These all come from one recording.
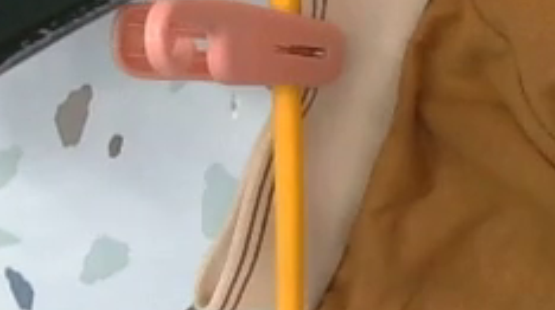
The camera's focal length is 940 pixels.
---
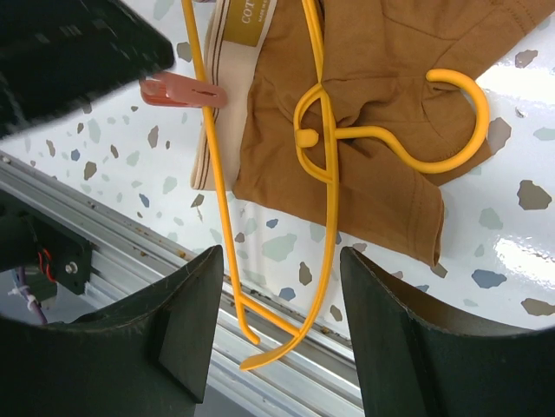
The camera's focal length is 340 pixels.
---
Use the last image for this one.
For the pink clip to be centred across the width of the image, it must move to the right.
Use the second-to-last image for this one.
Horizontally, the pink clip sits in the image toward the left.
